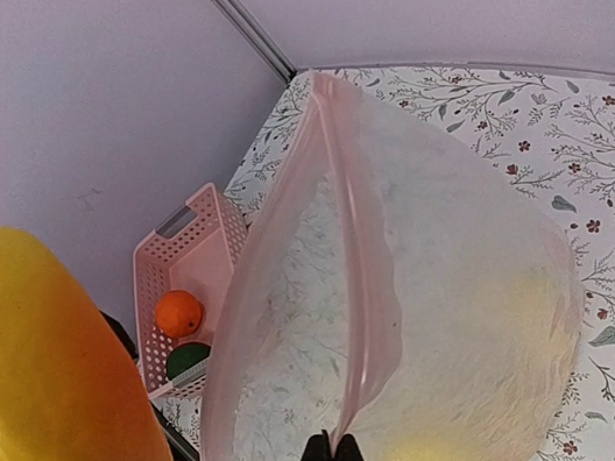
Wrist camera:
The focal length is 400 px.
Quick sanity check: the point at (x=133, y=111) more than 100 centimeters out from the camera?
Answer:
Nope
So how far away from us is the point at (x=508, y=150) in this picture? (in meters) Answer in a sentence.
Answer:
Along the camera's viewing axis, the point at (x=508, y=150) is 0.460 meters out.
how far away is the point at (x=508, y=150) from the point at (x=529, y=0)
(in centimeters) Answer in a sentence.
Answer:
distance from the point at (x=529, y=0) to the point at (x=508, y=150) is roughly 21.4 centimeters
